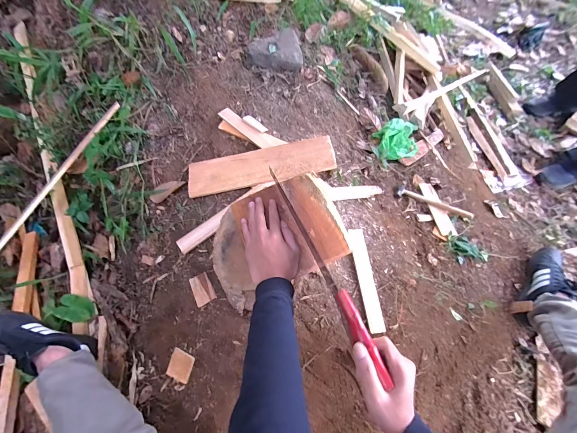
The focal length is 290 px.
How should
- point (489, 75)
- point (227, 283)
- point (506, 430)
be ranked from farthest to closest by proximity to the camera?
point (489, 75)
point (506, 430)
point (227, 283)

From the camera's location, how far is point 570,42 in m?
1.809

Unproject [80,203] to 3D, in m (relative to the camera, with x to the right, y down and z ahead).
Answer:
(-0.612, -0.040, 0.842)

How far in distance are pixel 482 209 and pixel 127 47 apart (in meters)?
1.237

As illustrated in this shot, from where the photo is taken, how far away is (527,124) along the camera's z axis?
1448 mm

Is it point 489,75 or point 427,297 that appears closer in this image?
point 427,297

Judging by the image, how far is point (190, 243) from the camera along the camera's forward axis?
0.722 m

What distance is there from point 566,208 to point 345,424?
50.40 inches

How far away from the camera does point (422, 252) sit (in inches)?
31.99

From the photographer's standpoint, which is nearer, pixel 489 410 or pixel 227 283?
pixel 227 283

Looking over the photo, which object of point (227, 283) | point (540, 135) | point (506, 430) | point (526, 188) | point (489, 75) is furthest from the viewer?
point (489, 75)

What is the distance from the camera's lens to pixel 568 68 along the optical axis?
1.692 metres

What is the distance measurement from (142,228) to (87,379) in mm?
366

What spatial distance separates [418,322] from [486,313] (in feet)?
0.759

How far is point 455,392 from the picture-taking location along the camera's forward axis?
2.206 feet

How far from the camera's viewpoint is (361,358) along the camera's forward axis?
37.4cm

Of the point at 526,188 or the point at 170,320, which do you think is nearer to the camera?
the point at 170,320

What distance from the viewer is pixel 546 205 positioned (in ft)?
3.916

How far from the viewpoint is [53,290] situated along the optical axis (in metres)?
0.838

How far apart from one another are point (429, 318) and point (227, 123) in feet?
2.498

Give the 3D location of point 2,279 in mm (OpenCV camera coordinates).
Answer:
(-893, 198, 895)

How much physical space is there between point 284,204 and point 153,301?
43.1 cm

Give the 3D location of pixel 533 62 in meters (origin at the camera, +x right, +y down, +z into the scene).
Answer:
(1.496, -0.935, 1.748)
